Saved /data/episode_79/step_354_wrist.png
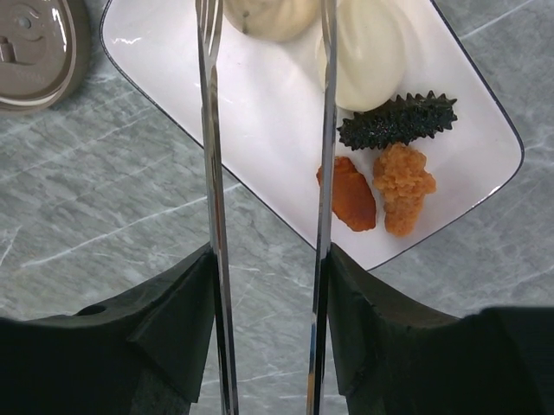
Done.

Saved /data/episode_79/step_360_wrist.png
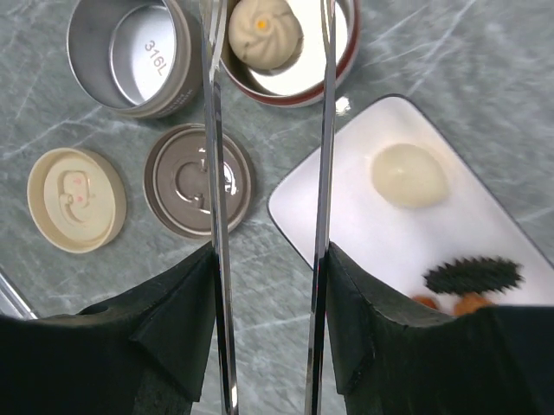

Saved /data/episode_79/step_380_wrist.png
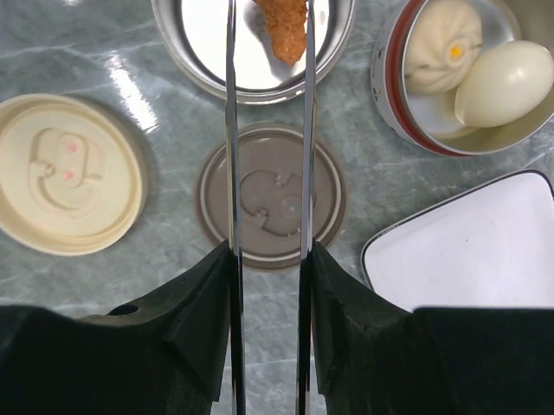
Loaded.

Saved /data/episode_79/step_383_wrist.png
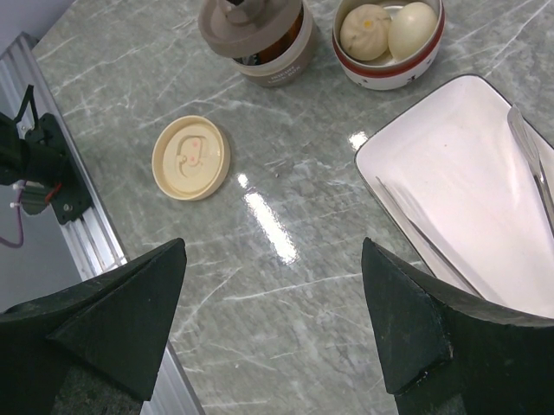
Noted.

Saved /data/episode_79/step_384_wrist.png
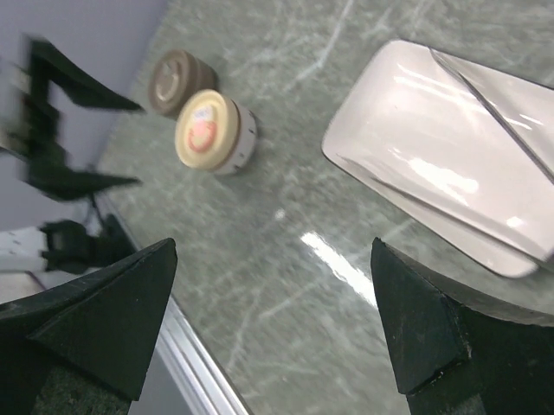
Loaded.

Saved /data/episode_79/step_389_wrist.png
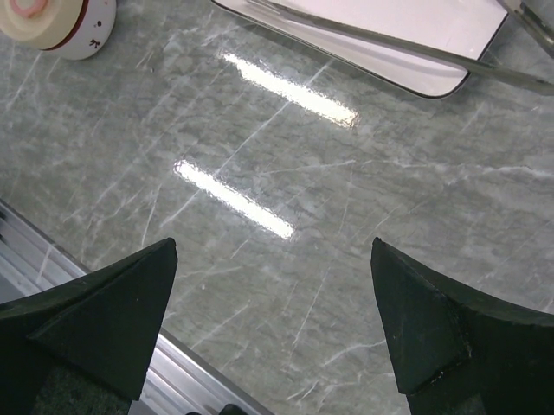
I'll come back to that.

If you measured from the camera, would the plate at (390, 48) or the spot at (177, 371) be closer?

plate at (390, 48)

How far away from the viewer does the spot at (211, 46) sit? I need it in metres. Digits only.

0.348

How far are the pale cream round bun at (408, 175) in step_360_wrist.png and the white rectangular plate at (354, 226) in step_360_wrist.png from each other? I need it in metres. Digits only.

0.071

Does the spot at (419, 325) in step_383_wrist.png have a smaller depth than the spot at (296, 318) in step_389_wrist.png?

yep

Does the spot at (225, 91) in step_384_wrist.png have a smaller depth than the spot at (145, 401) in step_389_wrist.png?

nope

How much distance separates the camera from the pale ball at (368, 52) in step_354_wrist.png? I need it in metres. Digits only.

0.177

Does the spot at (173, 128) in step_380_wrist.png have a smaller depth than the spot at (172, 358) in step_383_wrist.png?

yep

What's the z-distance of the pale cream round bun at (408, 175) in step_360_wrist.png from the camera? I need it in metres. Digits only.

0.266

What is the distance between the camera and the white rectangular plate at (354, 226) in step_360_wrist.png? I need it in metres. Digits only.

0.312

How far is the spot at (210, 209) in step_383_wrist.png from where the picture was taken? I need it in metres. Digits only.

0.463

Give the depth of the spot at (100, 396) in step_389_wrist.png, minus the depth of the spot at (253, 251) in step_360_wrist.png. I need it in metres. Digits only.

-0.260

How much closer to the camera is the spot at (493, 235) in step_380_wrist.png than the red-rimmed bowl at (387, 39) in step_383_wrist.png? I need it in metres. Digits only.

0.091

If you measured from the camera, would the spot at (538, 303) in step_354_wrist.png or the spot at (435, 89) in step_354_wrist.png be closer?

spot at (435, 89) in step_354_wrist.png

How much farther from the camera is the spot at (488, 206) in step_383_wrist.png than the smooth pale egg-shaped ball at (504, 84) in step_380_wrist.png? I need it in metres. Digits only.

0.131

